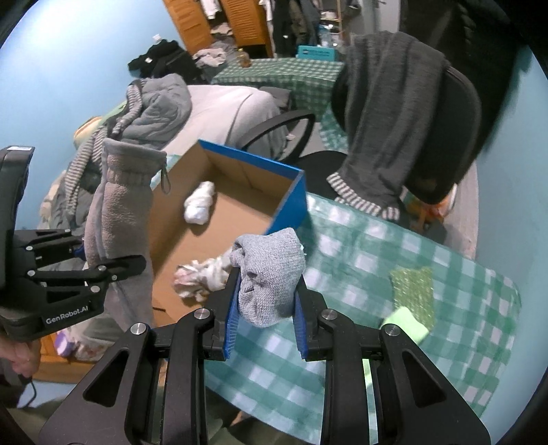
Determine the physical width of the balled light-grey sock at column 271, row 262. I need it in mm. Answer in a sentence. I'd estimate 30 millimetres.
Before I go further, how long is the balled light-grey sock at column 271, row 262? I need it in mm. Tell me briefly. Somewhere around 44 millimetres.
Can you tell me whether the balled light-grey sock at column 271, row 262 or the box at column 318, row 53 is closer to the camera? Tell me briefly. The balled light-grey sock, I think.
